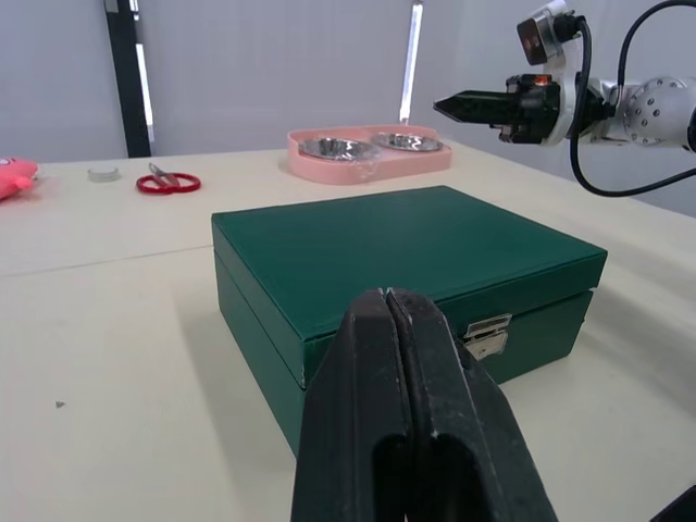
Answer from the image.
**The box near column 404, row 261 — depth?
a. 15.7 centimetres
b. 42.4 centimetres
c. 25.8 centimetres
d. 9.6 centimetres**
c. 25.8 centimetres

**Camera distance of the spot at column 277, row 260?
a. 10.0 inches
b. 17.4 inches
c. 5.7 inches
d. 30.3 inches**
a. 10.0 inches

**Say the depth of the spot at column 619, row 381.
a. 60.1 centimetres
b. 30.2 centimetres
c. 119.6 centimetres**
b. 30.2 centimetres

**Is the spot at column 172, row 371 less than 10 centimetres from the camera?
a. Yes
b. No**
b. No

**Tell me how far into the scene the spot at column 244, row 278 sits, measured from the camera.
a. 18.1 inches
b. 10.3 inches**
b. 10.3 inches

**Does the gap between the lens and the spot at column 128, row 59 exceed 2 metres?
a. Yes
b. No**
b. No

